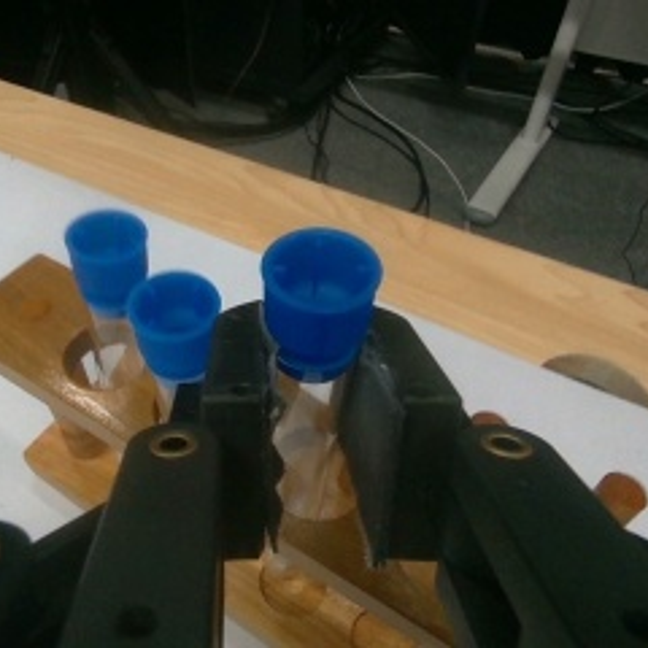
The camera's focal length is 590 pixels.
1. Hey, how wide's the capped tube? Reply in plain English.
I'd estimate 0.5 in.
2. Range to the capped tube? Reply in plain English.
2.9 in.
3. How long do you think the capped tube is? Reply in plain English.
0.8 in or so.
